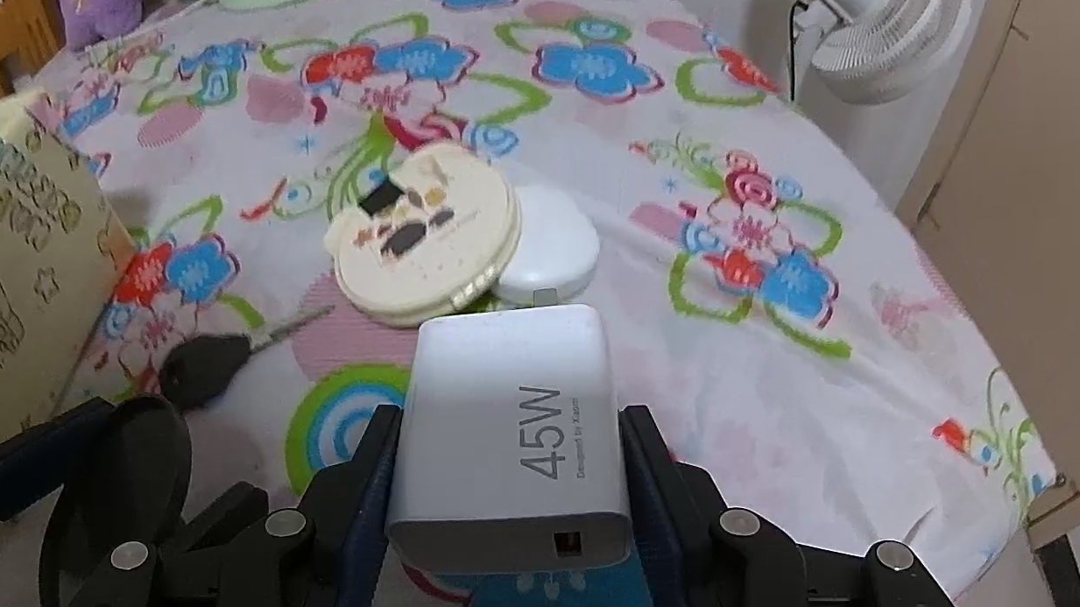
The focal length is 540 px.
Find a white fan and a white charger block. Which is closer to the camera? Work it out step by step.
White fan: at (888, 20), depth ≈ 49.1 cm
White charger block: at (508, 468), depth ≈ 9.5 cm
Compare the depths: 9.5 < 49.1
Closer to the camera: white charger block
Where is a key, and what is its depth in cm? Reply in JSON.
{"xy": [197, 372], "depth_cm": 17.2}
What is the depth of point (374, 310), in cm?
18.1
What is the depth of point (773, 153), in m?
0.261
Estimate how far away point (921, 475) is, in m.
0.141
